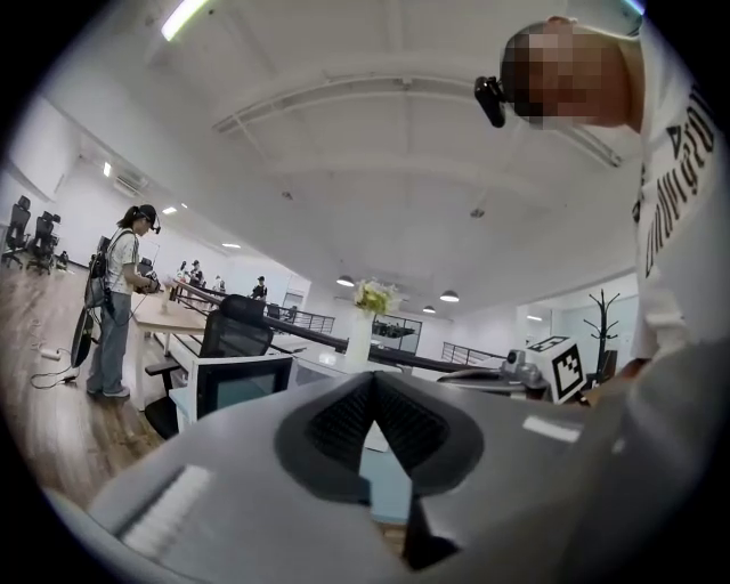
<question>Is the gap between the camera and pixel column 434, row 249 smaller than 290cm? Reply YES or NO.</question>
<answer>NO</answer>
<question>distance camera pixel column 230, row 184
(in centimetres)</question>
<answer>about 216cm</answer>
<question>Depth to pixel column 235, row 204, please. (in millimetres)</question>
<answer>about 2396mm</answer>
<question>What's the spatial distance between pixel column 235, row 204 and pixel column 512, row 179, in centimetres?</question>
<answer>about 447cm</answer>
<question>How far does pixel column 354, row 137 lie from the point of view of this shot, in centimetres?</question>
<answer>about 198cm</answer>
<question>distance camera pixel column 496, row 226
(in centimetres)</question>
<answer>about 267cm</answer>
